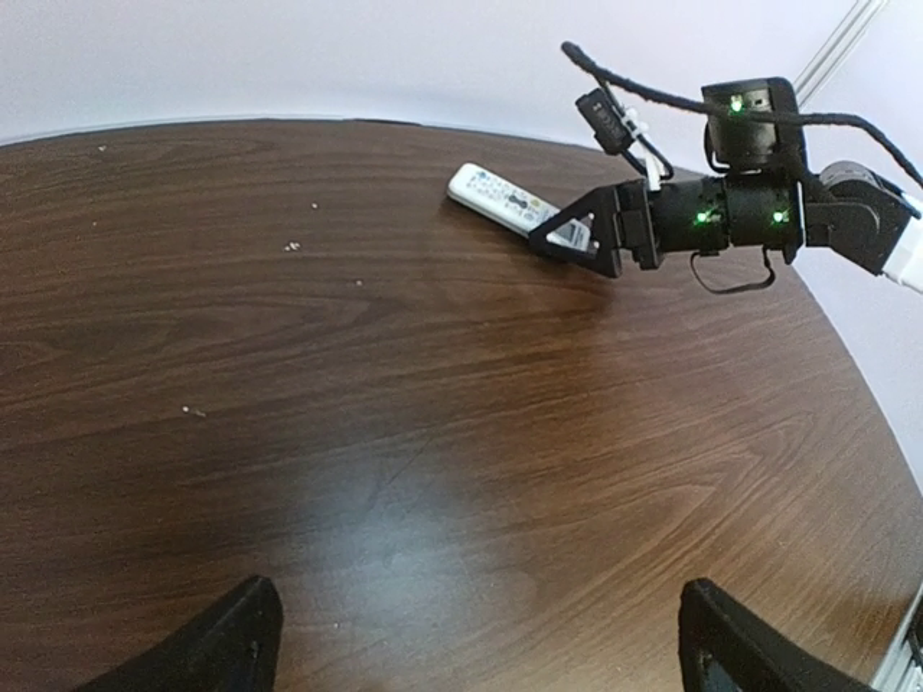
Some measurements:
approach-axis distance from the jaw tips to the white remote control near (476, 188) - 36.1 cm
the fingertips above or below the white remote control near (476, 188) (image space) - below
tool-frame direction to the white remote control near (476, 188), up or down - up
